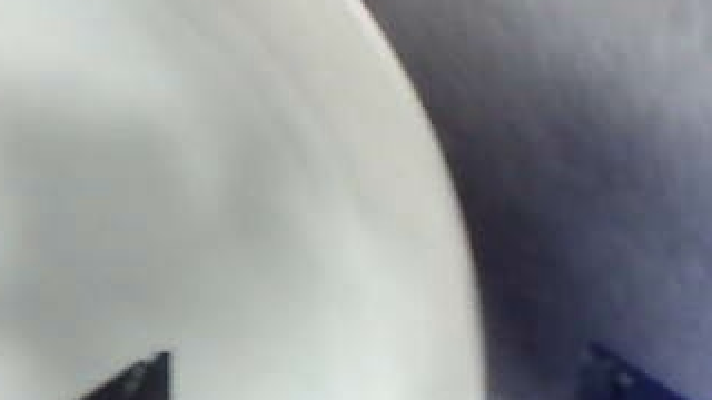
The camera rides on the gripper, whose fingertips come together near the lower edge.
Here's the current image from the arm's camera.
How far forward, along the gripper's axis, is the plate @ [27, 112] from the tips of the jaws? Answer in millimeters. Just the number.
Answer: 51
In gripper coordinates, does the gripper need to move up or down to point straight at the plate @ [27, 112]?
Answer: up
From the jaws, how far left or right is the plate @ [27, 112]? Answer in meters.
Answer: left 0.059
